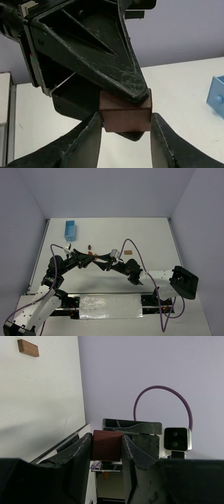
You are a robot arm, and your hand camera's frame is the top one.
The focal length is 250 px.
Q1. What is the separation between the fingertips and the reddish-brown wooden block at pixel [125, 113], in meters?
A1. 0.007 meters

